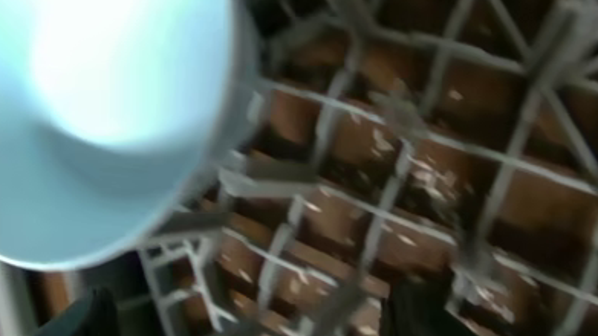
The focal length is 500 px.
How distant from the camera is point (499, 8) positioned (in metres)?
0.206

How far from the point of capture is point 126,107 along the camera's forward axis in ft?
0.583

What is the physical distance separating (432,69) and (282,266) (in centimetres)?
11.4

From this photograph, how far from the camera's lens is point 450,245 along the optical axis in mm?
220

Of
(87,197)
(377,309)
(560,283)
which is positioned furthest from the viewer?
(377,309)

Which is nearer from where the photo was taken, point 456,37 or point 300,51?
point 456,37

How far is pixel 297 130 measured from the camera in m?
0.245

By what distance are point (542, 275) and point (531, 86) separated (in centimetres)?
7.4

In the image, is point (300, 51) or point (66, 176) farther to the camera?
point (300, 51)

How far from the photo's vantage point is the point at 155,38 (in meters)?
0.175

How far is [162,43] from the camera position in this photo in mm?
175

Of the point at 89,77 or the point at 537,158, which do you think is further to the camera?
the point at 537,158

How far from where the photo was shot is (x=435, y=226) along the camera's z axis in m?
0.220

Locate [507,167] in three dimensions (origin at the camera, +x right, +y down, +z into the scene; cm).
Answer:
(8.3, -0.1, 21.0)

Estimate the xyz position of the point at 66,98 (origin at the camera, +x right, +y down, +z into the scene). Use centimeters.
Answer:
(-9.0, -2.7, 18.2)

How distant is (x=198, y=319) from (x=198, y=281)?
0.020 meters

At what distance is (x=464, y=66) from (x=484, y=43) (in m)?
0.012

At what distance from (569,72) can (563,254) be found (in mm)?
70

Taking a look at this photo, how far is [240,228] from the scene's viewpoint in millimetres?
249

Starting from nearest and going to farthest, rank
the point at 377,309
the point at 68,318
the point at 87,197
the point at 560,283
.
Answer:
the point at 68,318 → the point at 87,197 → the point at 560,283 → the point at 377,309

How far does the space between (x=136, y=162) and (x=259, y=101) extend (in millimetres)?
86

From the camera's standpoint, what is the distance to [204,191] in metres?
0.253

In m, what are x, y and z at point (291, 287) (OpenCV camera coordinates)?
(-0.004, 0.057, 0.241)
